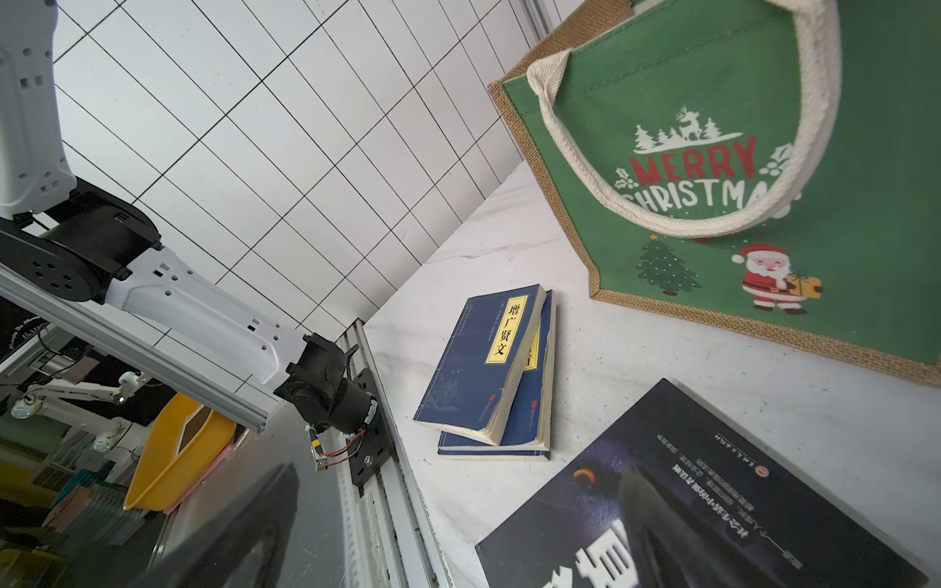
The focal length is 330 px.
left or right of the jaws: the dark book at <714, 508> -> Should be right.
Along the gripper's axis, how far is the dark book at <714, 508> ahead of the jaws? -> 71mm in the pointing direction.
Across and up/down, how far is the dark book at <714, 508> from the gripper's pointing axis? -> Go 165mm to the right and 122mm down.
